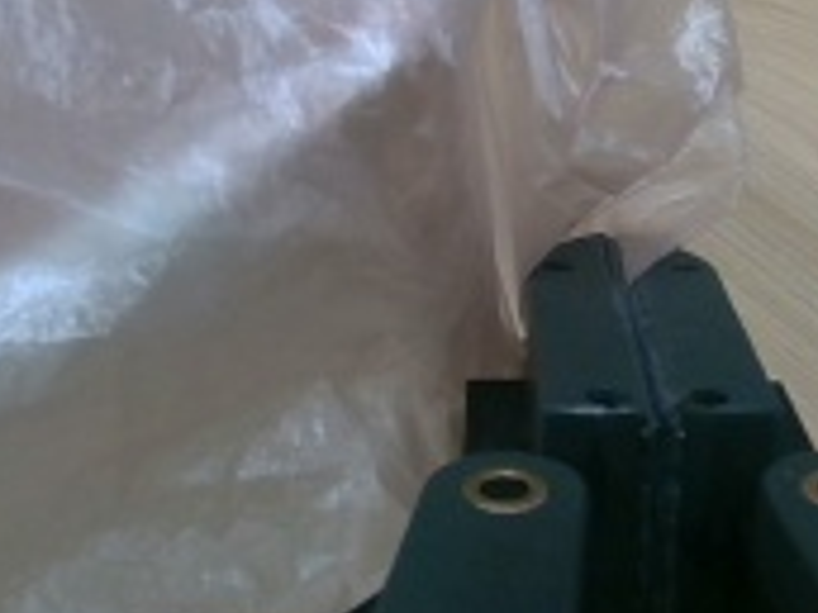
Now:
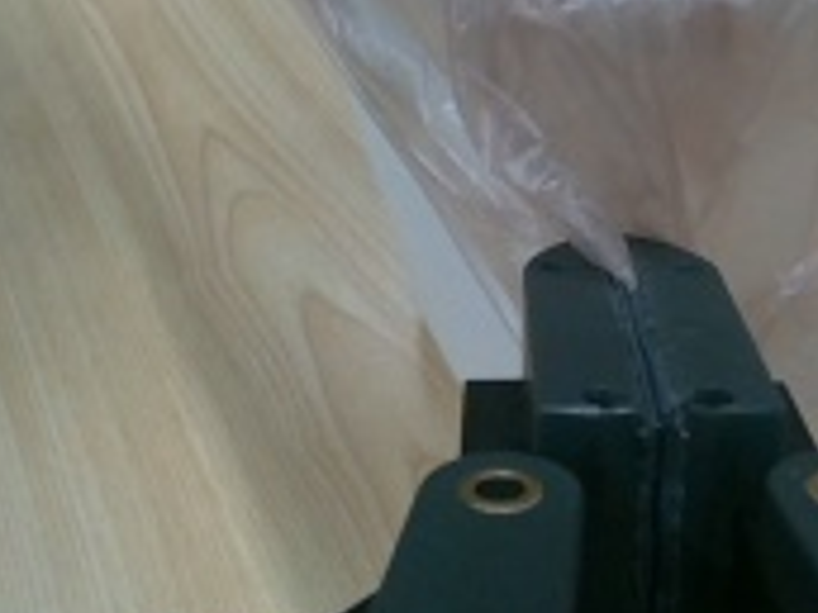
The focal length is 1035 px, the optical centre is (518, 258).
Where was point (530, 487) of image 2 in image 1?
on the gripper
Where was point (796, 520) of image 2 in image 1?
on the gripper
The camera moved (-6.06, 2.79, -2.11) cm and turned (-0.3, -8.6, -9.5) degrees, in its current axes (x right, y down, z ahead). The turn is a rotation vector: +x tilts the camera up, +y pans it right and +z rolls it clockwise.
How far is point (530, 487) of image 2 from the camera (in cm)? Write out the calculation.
Same point in image 1: it moves with the camera, so can't triangulate
Estimated depth ≈ 7.2 cm
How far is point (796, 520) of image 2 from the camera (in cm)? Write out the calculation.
Same point in image 1: it moves with the camera, so can't triangulate
Estimated depth ≈ 6.6 cm
